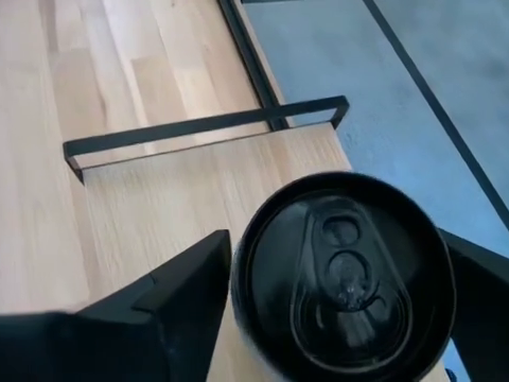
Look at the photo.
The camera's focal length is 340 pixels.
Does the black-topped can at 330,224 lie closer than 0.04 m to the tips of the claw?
Yes.

